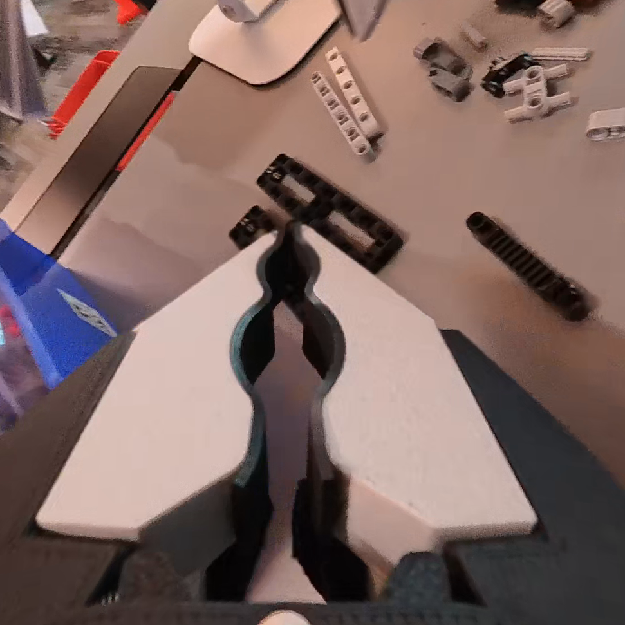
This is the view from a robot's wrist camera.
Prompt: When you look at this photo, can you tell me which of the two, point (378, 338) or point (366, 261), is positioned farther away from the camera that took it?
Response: Point (366, 261).

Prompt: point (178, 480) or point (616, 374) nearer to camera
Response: Point (178, 480).

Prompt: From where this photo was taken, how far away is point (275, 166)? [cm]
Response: Around 28.3 cm.

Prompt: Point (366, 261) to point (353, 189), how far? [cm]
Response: Around 5.1 cm.

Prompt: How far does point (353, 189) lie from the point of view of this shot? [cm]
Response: Around 25.5 cm.

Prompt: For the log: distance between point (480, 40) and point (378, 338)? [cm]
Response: Around 21.3 cm.

